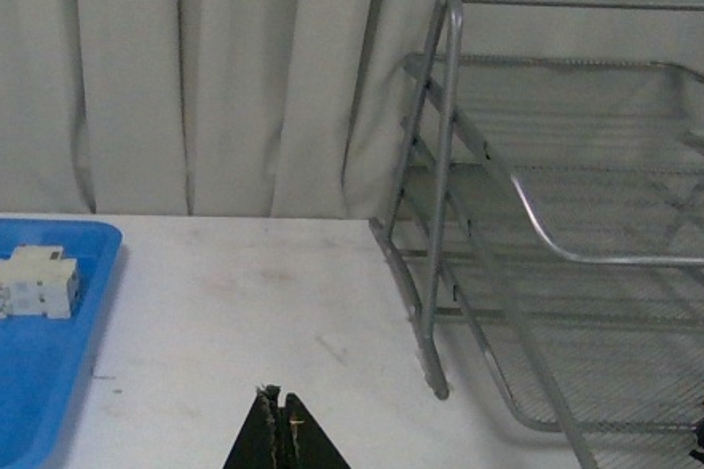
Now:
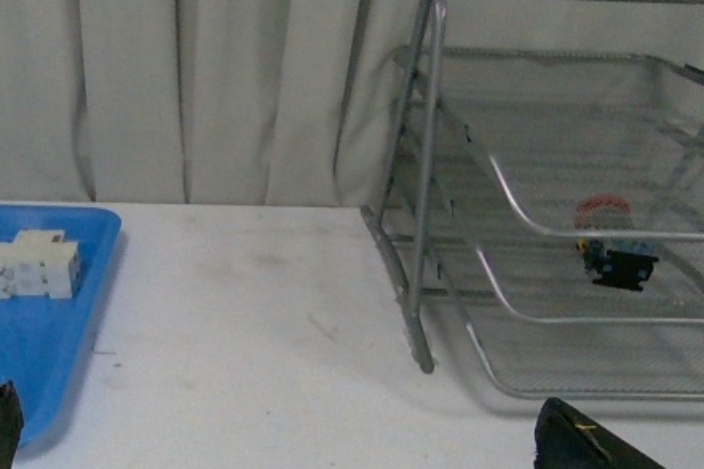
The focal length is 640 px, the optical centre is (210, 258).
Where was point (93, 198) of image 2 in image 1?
[93, 210]
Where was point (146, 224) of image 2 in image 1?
[147, 237]
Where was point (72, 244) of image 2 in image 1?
[71, 262]
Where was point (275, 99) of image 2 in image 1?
[281, 108]
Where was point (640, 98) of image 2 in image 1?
[661, 107]
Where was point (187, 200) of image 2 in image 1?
[190, 212]
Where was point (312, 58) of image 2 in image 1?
[320, 66]
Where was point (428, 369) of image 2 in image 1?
[443, 395]
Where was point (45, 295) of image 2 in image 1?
[43, 315]
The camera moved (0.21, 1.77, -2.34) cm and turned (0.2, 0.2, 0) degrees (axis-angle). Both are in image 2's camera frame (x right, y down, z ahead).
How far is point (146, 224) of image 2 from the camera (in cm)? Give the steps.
Match in image 1: (147, 237)
Lens distortion: small
Corrected for the turn = (147, 237) rotated by (-0.2, -0.2, 0) degrees = (145, 239)
Parallax in y = 239 − 224 = 15 px
Pixels from centre = 239 − 258 = -19 px
Depth = (focal length × move down − pixels from centre × move ahead) ÷ parallax = (640 × 1.77 − (-19) × (-2.34)) ÷ 15 = (1132.8 − 44.46) ÷ 15 = 1088.34 ÷ 15 = 72.6 cm
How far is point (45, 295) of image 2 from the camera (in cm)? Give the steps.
Match in image 1: (43, 315)
Lens distortion: small
Corrected for the turn = (43, 315) rotated by (-0.2, -0.2, 0) degrees = (41, 317)
Parallax in y = 317 − 295 = 22 px
Pixels from centre = 317 − 258 = 59 px
Depth = (focal length × move down − pixels from centre × move ahead) ÷ parallax = (640 × 1.77 − 59 × (-2.34)) ÷ 22 = (1132.8 − (-138.06)) ÷ 22 = 1270.86 ÷ 22 = 57.8 cm
